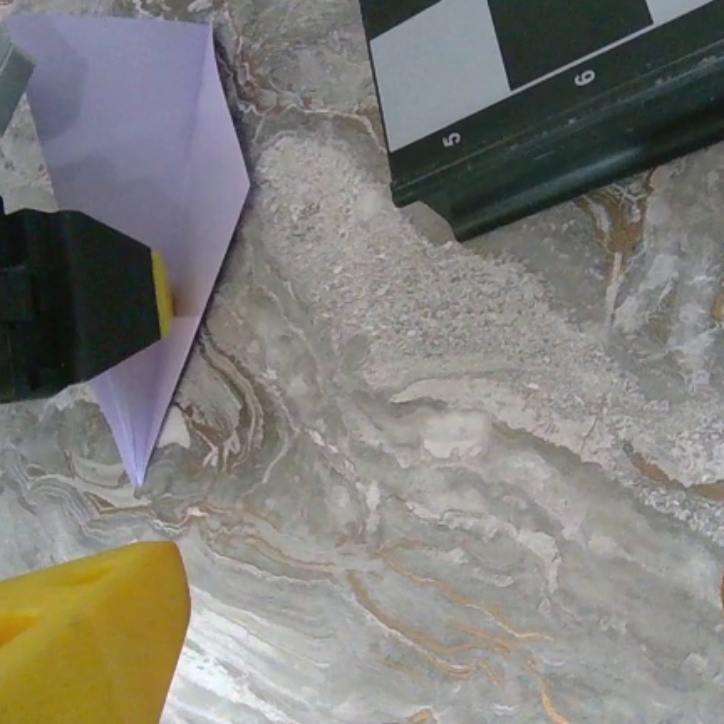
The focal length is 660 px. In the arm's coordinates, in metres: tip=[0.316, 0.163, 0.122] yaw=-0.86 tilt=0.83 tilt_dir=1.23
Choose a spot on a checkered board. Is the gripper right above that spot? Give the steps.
Checkered board: at (582, 20)
Where the gripper would land: (634, 527)
Gap right in the picture ≈ 0.009 m (as if seen from straight overhead; perspective puts the point's pixel left of the landing spot)
Gap up in the picture ≈ 0.130 m
Picture right, in the arm's axes = (cos(yaw), sin(yaw)) = (cos(-0.86), sin(-0.86)) = (0.652, -0.758)
Picture up, in the arm's axes = (-sin(yaw), cos(yaw)) = (0.758, 0.652)
Move = gap right × picture right + gap up × picture up = 0.009 × (0.652, -0.758) + 0.130 × (0.758, 0.652) = (0.104, 0.078) m
Target = tip + move = (0.316, 0.163) + (0.104, 0.078) = (0.420, 0.241) m
Length of the move = √(0.104² + 0.078²) = 0.130 m
Lined up (within 0.02 m)? 0.130 ≥ 0.02, so no
